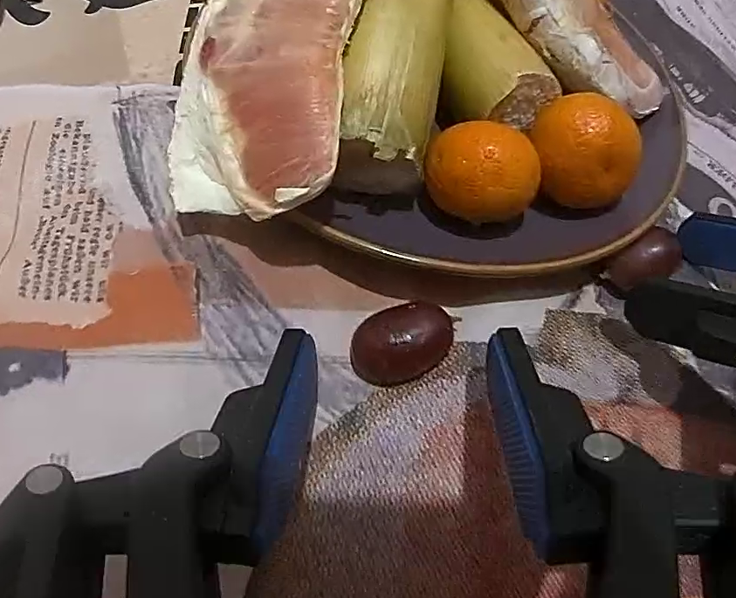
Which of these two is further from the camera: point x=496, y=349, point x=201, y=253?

Point x=201, y=253.

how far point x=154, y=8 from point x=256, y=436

Roughly 0.192 m.

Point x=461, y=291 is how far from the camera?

Roughly 0.155 m.

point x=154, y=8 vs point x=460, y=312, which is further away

Point x=154, y=8.

